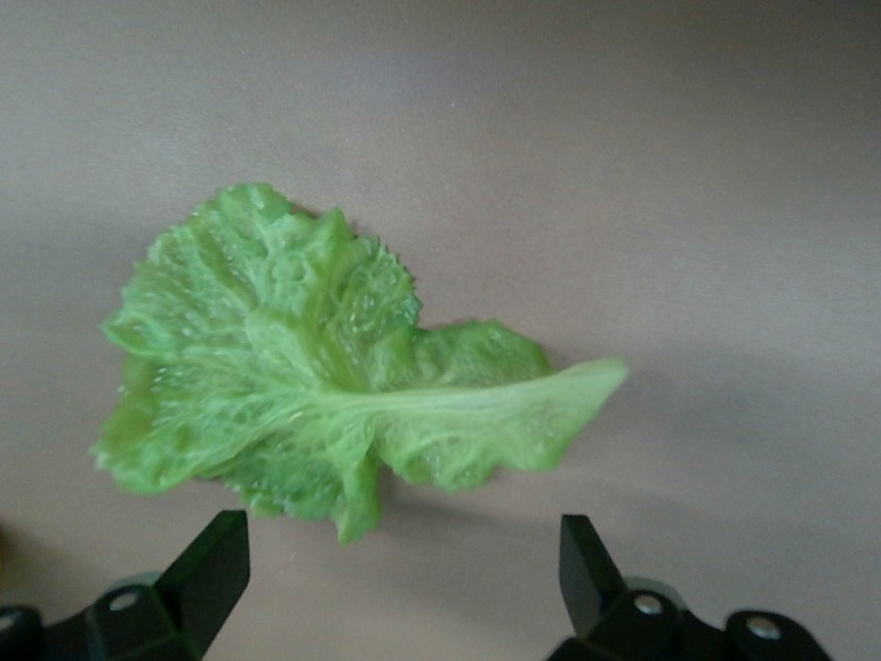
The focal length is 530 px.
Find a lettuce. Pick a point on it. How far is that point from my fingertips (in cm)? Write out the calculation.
Where the fingertips would meet: pixel (408, 526), depth: about 16.4 cm
Lettuce: pixel (285, 375), depth: about 17.6 cm
Forward = object depth - fingertip depth = 17.6 - 16.4 = 1.2 cm
Right of the fingertips: about -4.1 cm
Down from the fingertips: about -4.6 cm
Total distance = sqrt(forward^2 + right^2 + down^2) = sqrt(1.2^2 + (-4.1)^2 + (-4.6)^2) = 6.3 cm
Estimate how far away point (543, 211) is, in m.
0.19
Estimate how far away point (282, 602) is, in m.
0.21
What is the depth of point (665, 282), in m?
0.19
